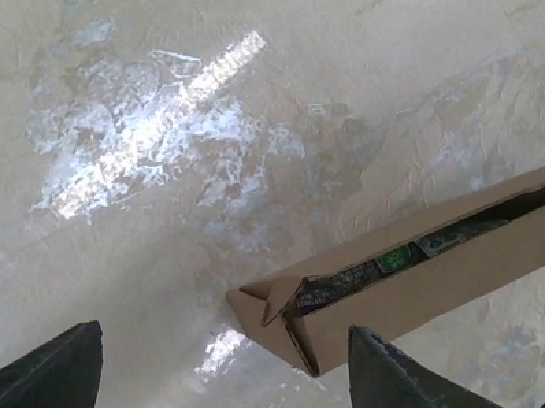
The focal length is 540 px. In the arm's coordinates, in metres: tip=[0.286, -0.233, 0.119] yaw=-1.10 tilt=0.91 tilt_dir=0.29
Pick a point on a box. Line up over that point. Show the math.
Box: pixel (540, 212)
Spot straight below the gripper: (180, 309)
Error right in the picture ≈ 0.128 m
Error up in the picture ≈ 0.042 m
Picture right, in the arm's axes = (cos(yaw), sin(yaw)) = (cos(-1.10), sin(-1.10)) = (0.454, -0.891)
Picture up, in the arm's axes = (-sin(yaw), cos(yaw)) = (0.891, 0.454)
Move = error right × picture right + error up × picture up = 0.128 × (0.454, -0.891) + 0.042 × (0.891, 0.454) = (0.096, -0.095) m
Goal = tip + move = (0.286, -0.233) + (0.096, -0.095) = (0.382, -0.328) m
Distance to move = √(0.096² + (-0.095)²) = 0.135 m
Lined up already (within 0.02 m)? 0.135 ≥ 0.02, so no
